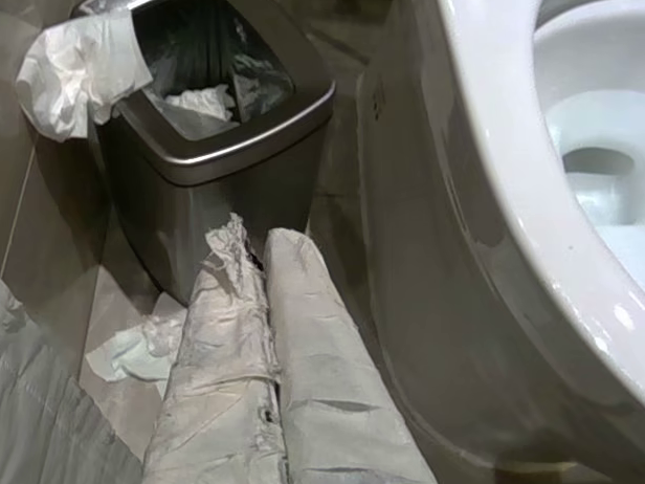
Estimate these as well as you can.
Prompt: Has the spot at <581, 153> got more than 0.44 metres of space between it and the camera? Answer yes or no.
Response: Yes.

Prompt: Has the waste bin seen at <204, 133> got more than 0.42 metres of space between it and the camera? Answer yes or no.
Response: Yes.

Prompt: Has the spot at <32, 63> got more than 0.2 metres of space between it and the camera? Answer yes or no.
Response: Yes.

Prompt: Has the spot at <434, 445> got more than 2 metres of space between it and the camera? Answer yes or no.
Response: No.

